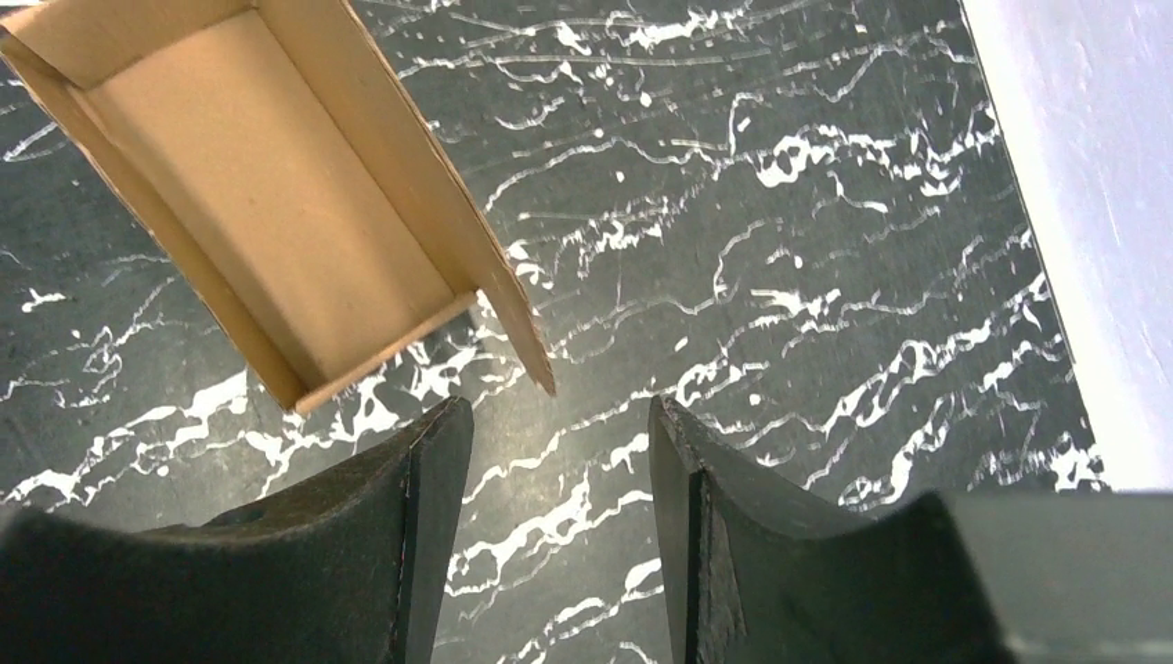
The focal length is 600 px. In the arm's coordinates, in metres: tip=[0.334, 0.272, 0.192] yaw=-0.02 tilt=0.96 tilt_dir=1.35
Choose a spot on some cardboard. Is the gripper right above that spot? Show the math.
Cardboard: pixel (230, 103)
Where the gripper would land: (478, 390)
Gap right in the picture ~ -0.120 m
Gap up in the picture ~ 0.140 m
Picture right, in the arm's axes = (cos(yaw), sin(yaw)) = (cos(-0.02), sin(-0.02)) = (1.000, -0.020)
Picture up, in the arm's axes = (-sin(yaw), cos(yaw)) = (0.020, 1.000)
Move = gap right * picture right + gap up * picture up = -0.120 * (1.000, -0.020) + 0.140 * (0.020, 1.000) = (-0.117, 0.142) m
Target = tip + move = (0.334, 0.272) + (-0.117, 0.142) = (0.217, 0.414) m
Length of the move = sqrt((-0.117)**2 + 0.142**2) = 0.184 m
Lined up (within 0.02 m)? 0.184 >= 0.02, so no
